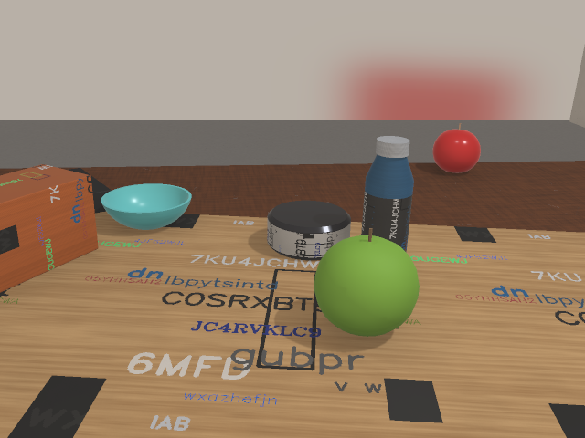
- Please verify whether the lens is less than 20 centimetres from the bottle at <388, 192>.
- no
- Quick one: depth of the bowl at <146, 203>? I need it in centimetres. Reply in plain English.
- About 68.0 centimetres.
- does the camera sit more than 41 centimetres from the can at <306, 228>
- yes
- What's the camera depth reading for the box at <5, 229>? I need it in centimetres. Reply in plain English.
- 48.9 centimetres.
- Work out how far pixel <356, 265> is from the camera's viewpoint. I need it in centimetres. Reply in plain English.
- Depth: 41.7 centimetres.
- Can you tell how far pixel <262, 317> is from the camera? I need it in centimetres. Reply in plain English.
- I'd estimate 47.2 centimetres.
